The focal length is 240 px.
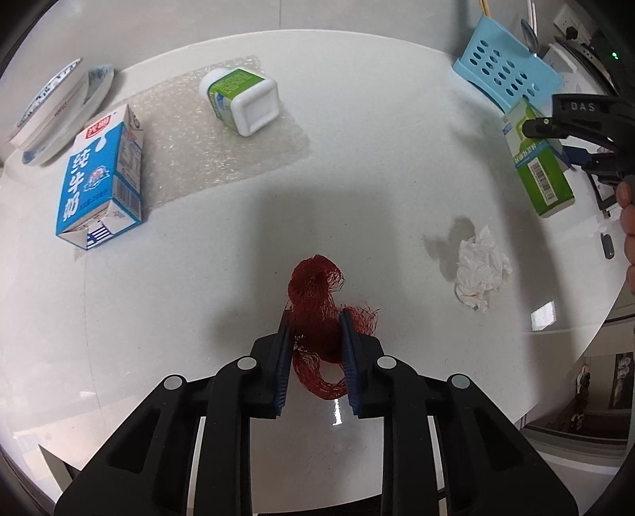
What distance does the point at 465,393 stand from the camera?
5.6 cm

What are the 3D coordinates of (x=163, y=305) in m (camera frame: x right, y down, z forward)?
(-0.103, 0.030, 0.140)

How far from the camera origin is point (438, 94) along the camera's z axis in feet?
0.756

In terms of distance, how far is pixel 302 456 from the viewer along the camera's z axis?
12.4 cm

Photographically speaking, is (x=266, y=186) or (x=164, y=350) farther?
(x=266, y=186)

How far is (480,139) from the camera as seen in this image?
0.216m

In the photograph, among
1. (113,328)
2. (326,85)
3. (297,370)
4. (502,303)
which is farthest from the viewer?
(326,85)

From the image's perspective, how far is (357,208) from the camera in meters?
0.171

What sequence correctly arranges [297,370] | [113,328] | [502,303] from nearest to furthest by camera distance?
[297,370], [113,328], [502,303]

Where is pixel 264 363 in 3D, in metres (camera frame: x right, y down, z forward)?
(-0.018, 0.036, 0.079)

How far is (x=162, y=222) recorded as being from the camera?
0.155 meters

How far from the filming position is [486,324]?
0.158 m

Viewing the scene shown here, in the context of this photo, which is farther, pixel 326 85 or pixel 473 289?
pixel 326 85

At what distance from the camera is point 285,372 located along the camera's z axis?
0.275 feet

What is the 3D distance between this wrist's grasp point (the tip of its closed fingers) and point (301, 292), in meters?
0.028

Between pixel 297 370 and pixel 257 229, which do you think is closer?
pixel 297 370

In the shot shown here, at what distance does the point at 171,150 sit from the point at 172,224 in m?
0.072

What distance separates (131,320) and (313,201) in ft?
0.520

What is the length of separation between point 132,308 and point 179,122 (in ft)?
0.552

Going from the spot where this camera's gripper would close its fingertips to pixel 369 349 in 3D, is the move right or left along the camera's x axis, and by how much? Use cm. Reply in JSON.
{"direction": "right", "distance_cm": 2.1}

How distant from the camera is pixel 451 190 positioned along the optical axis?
18.7 centimetres

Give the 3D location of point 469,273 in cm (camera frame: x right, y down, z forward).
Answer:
(10.5, 0.8, 14.3)

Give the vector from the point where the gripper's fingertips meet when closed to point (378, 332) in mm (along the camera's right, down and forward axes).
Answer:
(41, 12, 19)

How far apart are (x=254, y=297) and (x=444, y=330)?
135mm

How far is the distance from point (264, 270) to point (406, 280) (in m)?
0.096

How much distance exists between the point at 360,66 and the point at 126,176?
0.282 meters

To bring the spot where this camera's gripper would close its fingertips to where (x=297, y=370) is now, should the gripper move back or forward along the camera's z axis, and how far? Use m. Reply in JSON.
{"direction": "back", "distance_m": 0.020}
